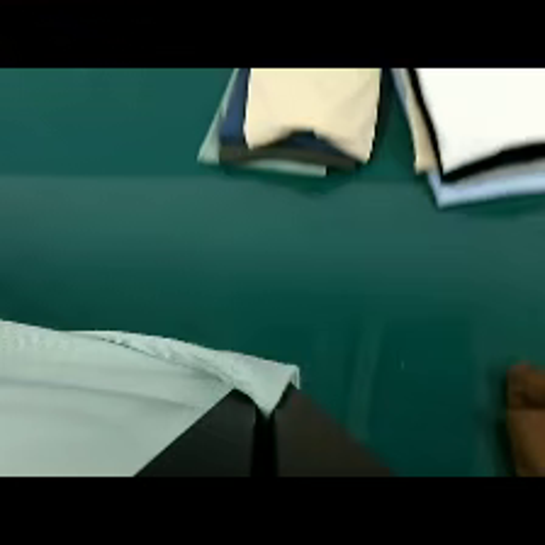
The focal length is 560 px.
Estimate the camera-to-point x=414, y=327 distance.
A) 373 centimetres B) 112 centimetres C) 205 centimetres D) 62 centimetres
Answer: D
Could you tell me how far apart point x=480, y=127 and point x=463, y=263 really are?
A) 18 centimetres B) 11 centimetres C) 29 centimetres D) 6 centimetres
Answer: A
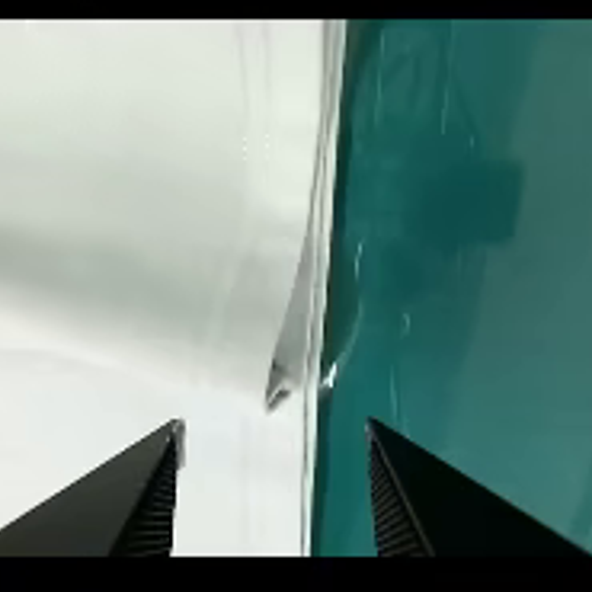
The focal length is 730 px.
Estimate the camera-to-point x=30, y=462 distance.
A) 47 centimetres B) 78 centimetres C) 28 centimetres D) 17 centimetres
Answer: C
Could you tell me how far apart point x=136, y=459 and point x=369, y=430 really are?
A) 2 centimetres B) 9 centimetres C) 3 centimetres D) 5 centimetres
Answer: D
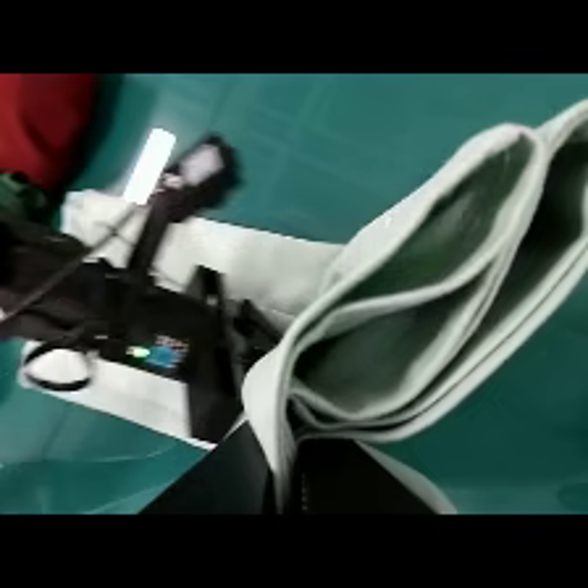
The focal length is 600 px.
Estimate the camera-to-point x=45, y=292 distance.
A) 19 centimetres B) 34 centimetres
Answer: B
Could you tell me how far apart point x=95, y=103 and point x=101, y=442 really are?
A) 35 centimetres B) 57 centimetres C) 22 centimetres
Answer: A
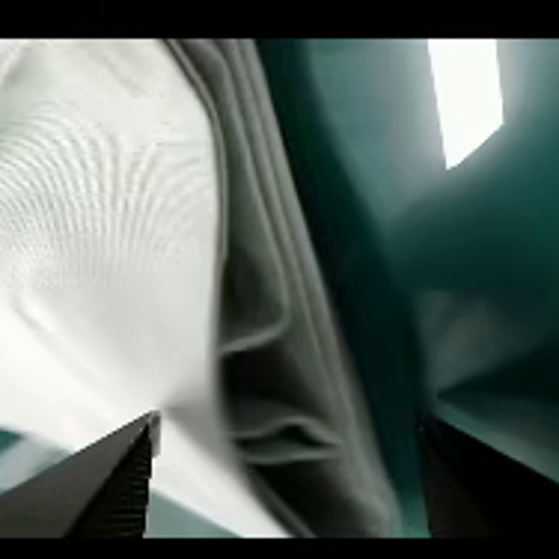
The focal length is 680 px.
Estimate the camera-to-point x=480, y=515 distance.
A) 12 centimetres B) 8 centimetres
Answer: A
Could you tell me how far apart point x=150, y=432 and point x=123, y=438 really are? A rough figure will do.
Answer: 1 centimetre
